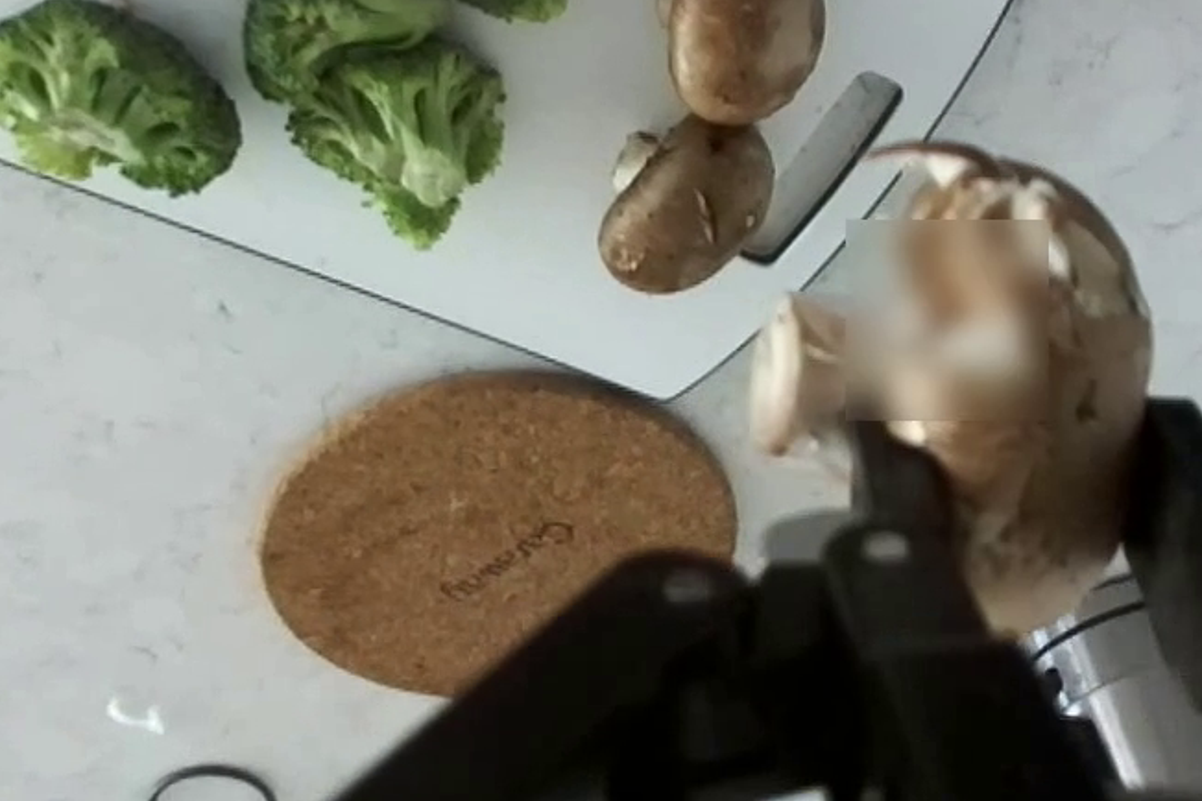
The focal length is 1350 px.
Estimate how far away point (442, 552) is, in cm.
51.3
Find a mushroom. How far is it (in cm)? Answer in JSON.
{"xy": [743, 10], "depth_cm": 34.6}
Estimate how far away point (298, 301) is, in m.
0.438
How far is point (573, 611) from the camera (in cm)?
11.6
